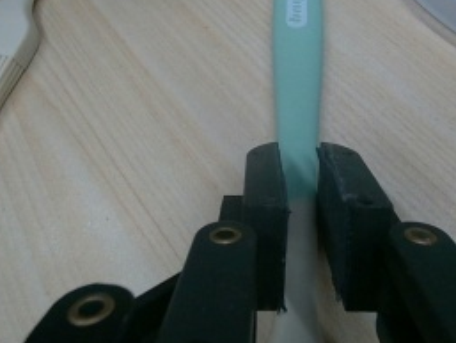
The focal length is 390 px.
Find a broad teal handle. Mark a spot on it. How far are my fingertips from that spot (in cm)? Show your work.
Where the fingertips would meet: at (296, 173), depth ≈ 11.2 cm
Broad teal handle: at (298, 4), depth ≈ 12.2 cm
Ahead = object depth - fingertip depth = 12.2 - 11.2 = 1.0 cm
Right of the fingertips ≈ 0.2 cm
Down from the fingertips ≈ -5.3 cm
Distance = sqrt(ahead^2 + right^2 + down^2) = sqrt(1.0^2 + 0.2^2 + (-5.3)^2) = 5.4 cm
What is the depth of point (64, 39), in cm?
14.6
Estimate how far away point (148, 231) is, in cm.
11.3
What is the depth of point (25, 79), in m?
0.140
